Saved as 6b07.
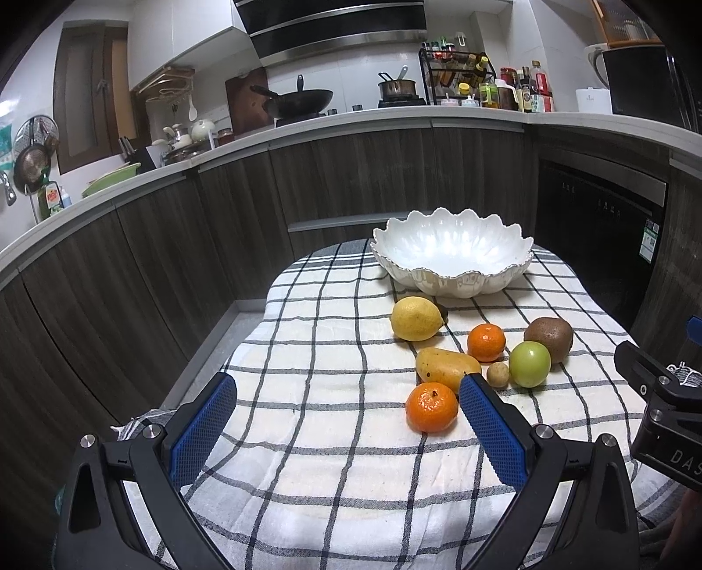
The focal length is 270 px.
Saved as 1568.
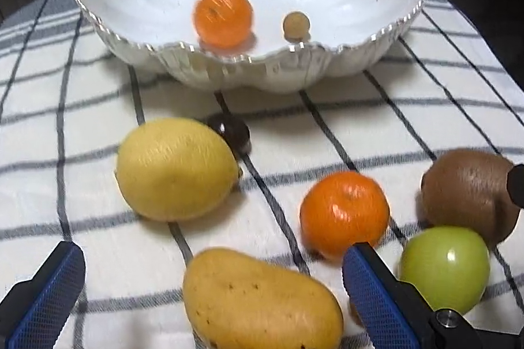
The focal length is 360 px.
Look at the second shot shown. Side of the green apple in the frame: right.
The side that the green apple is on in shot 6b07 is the right.
